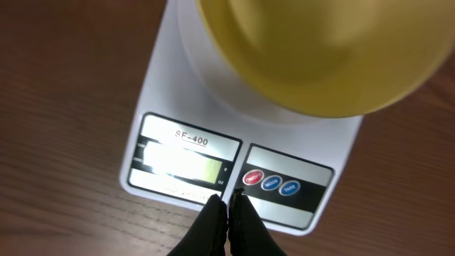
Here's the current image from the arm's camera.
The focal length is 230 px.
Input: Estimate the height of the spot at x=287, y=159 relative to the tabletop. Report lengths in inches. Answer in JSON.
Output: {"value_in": 0.8}
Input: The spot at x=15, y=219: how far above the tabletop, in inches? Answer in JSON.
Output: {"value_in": 0.0}
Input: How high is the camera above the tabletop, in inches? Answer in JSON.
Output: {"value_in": 6.9}
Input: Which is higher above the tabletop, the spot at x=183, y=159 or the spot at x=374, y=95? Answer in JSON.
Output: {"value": "spot at x=374, y=95"}
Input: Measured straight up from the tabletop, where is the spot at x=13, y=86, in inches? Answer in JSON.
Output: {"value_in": 0.0}
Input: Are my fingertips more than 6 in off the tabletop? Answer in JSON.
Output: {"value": false}
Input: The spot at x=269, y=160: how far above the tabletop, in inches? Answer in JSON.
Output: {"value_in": 0.8}
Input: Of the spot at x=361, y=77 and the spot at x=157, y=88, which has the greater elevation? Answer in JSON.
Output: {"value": "spot at x=361, y=77"}
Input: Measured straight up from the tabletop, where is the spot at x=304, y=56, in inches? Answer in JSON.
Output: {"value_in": 1.6}
